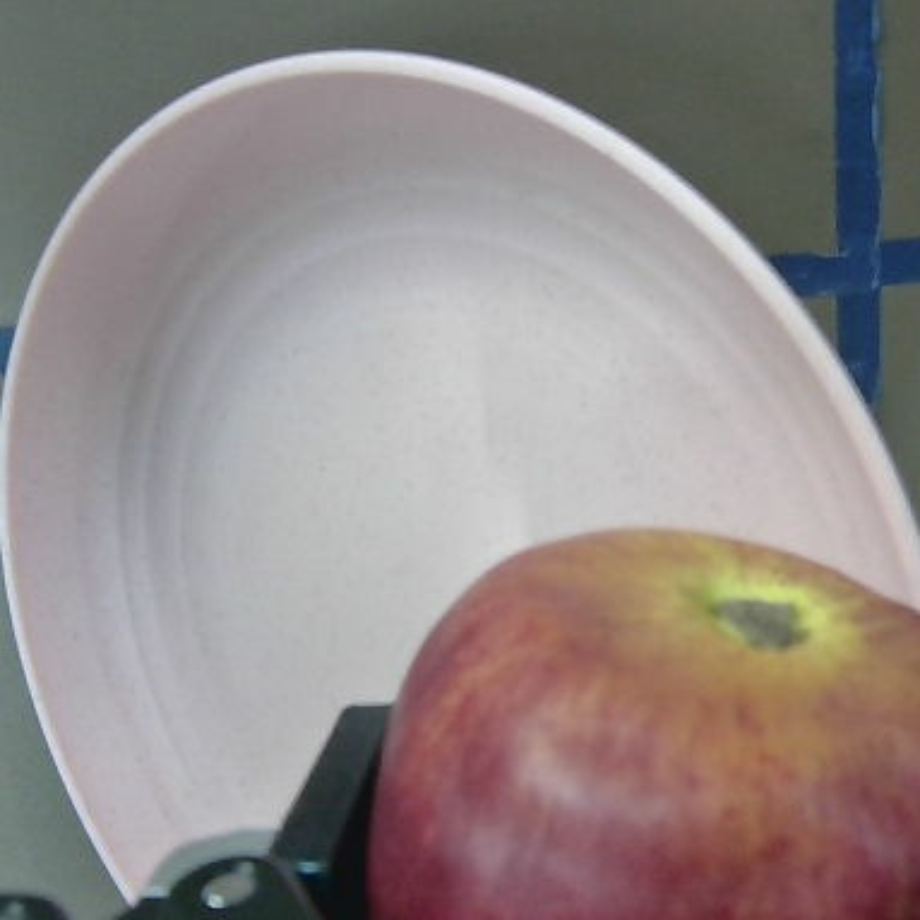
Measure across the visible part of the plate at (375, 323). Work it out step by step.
Actual size ≈ 16.9 cm
Edges: (2, 548), (774, 275)
Size in pixels = sqrt((774 - 2)^2 + (548 - 275)^2) = 819 px
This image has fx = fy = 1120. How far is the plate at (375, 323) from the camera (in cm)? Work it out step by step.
Depth = focal length * actual size / size in pixels = 1120 * 16.9 / 819 = 23.1 cm
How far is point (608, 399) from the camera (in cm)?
24.1
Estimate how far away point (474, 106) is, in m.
0.21
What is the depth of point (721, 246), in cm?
22.1
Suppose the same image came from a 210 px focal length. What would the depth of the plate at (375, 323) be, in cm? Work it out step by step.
Depth = focal length * actual size / size in pixels = 210 * 16.9 / 819 = 4.3 cm
